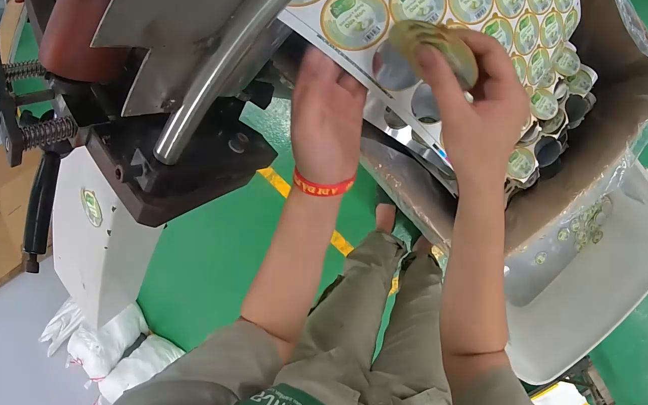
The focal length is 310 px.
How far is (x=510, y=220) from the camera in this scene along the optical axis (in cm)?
48.3

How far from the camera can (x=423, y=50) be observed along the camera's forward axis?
0.616ft

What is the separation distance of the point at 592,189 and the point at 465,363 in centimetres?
33.0

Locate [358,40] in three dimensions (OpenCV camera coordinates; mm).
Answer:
(26, -137, 233)

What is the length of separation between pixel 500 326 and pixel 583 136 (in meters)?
0.452

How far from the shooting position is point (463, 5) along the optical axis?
8.74 inches

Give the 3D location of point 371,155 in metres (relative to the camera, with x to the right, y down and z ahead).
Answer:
(0.071, -0.071, 0.463)

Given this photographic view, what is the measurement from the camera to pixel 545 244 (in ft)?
3.206

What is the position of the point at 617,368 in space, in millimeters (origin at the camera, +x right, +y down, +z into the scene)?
(1561, 829, 884)

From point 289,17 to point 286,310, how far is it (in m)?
0.285

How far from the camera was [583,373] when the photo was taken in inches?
33.27

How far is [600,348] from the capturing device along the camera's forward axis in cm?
97.9

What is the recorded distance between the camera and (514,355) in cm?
84.5

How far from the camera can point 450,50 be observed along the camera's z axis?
179 mm

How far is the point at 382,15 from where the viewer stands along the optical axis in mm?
221
